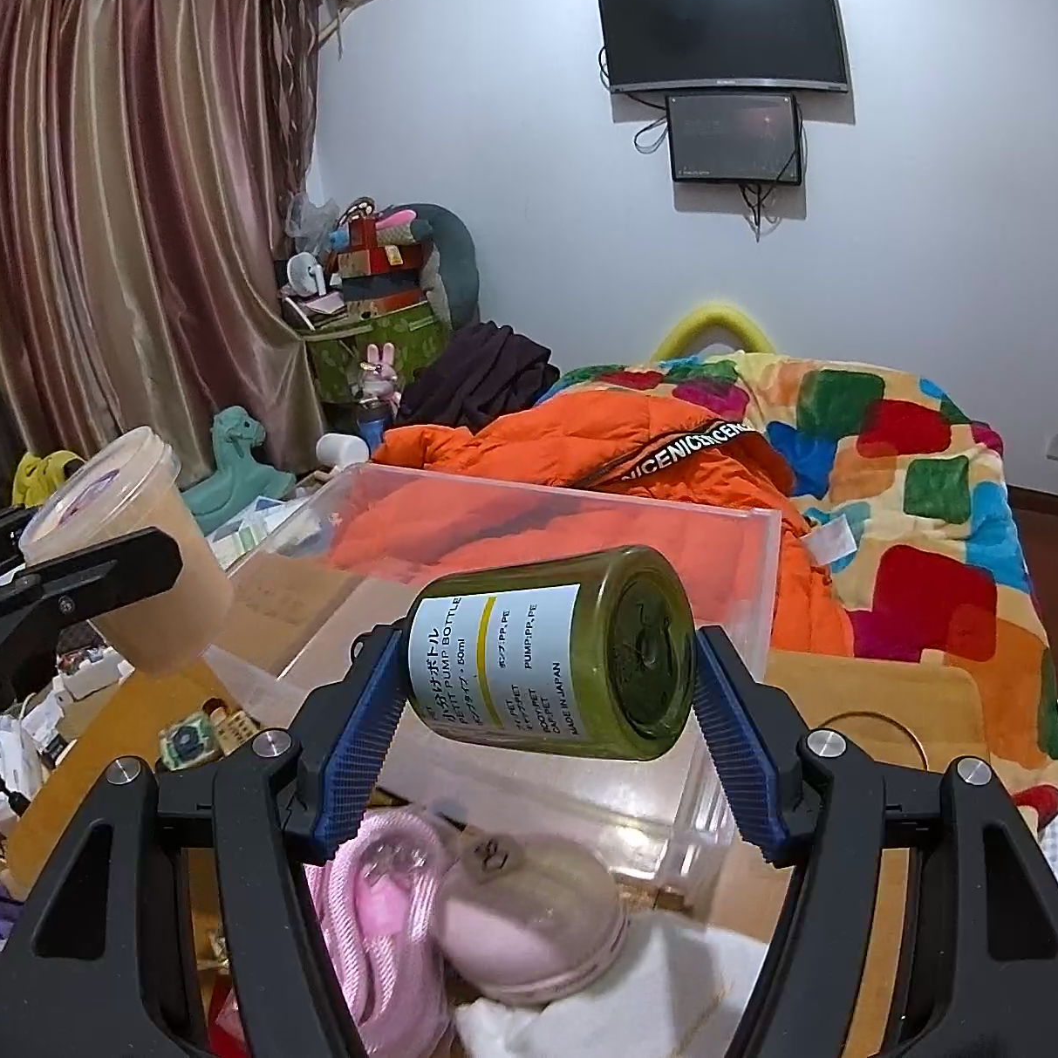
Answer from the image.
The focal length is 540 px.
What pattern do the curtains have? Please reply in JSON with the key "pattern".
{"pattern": "vertical stripes"}
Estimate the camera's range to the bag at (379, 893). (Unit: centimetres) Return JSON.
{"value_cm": 15.4}
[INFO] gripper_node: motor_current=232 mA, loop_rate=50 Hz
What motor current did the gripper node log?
The gripper node logged a motor current of 232 mA.
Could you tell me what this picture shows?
A gripper holds a green bottle with a Japanese label above a clear plastic container in a cluttered bedroom, with an orange puffer jacket and a colourful blanket behind it.
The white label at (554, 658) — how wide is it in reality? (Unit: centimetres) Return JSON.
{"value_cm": 2.6}
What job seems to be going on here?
Gripping and moving a small bottle
